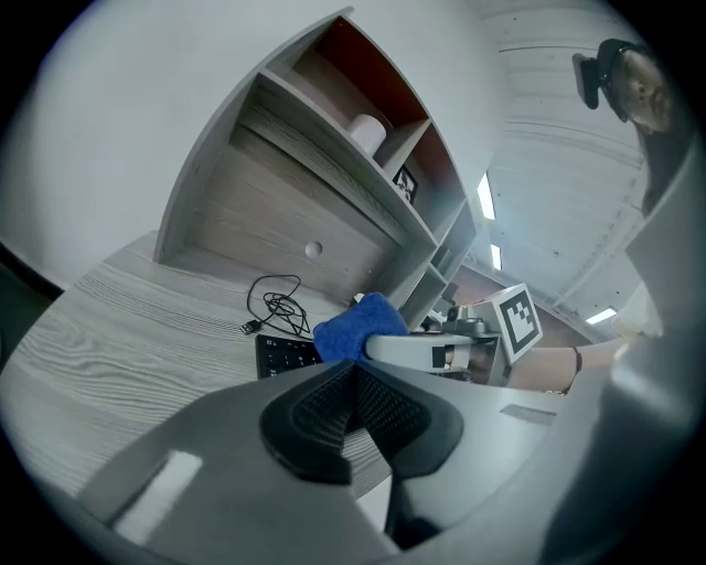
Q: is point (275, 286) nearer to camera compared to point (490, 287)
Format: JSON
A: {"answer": true}
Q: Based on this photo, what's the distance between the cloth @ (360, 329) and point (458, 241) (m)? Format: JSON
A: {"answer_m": 0.785}
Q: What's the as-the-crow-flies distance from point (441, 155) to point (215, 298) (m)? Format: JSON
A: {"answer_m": 0.639}
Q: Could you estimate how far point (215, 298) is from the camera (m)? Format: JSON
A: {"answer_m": 0.217}
